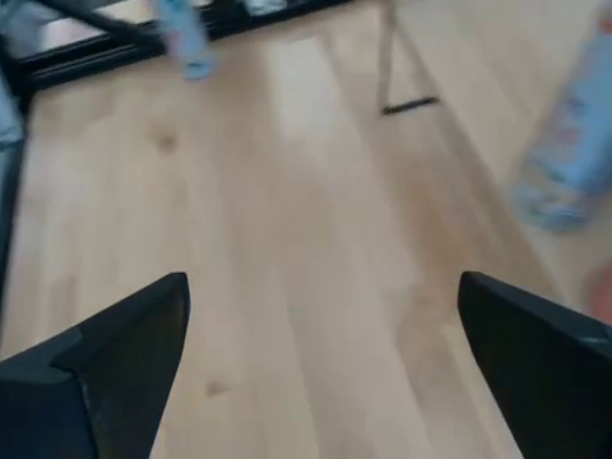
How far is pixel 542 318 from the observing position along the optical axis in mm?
82

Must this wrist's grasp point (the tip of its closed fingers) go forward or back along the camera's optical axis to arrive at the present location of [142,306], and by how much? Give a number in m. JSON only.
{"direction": "back", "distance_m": 0.028}

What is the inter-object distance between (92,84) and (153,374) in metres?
0.704

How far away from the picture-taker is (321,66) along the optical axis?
23.95 inches

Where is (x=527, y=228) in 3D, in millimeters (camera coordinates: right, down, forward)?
(150, 0, 289)

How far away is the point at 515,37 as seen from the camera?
1.250ft

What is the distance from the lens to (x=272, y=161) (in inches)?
20.88

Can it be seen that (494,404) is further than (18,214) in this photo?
No

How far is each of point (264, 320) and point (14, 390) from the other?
390 mm

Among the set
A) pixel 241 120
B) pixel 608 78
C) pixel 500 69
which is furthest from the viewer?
pixel 241 120

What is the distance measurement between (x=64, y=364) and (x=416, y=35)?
421 millimetres

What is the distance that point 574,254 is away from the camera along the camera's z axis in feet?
0.907

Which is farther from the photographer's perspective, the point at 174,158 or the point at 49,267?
the point at 174,158

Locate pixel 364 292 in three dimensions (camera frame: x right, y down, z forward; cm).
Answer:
(5.9, 6.5, 43.2)

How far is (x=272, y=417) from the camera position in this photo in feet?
1.253

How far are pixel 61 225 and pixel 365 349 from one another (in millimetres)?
409

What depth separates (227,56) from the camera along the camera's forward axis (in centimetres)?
64.6

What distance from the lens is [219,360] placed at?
1.354 feet

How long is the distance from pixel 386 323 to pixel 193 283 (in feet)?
0.698

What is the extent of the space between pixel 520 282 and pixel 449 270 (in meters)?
0.068

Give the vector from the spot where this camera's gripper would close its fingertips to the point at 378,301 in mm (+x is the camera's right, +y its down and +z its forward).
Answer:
(68, 54, 316)

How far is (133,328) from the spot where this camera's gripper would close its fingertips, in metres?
0.051

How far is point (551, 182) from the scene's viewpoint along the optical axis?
0.830 ft

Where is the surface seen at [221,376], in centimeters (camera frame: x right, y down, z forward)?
(-8.4, 14.5, 40.4)

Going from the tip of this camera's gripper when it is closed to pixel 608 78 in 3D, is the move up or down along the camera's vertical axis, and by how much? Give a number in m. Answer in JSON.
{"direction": "up", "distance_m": 0.086}

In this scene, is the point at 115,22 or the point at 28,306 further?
the point at 115,22

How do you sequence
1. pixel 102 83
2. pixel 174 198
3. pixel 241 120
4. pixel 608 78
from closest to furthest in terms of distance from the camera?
pixel 608 78 → pixel 174 198 → pixel 241 120 → pixel 102 83
